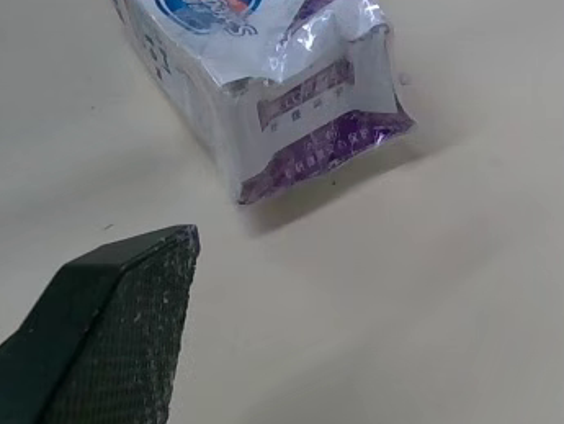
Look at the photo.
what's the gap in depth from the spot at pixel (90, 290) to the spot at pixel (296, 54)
3 inches.

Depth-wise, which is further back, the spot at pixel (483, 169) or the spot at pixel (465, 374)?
The spot at pixel (483, 169).

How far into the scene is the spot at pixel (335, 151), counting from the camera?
7 inches.

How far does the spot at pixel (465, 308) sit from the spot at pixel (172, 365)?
3 inches.

